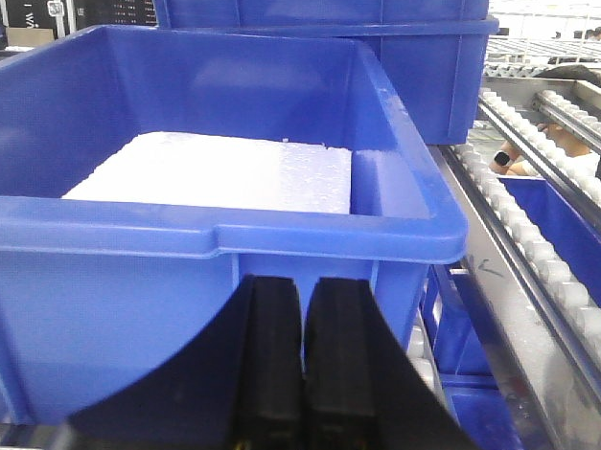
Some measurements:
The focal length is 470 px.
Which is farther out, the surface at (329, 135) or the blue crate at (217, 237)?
surface at (329, 135)
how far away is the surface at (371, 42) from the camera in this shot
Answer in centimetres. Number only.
61.6
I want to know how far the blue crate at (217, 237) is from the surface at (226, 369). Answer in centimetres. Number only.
12.9
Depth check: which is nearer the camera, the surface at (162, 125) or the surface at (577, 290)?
surface at (577, 290)
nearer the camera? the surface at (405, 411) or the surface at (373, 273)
surface at (405, 411)
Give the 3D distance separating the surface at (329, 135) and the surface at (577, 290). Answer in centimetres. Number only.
34.8
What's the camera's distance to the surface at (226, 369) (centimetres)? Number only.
7.8
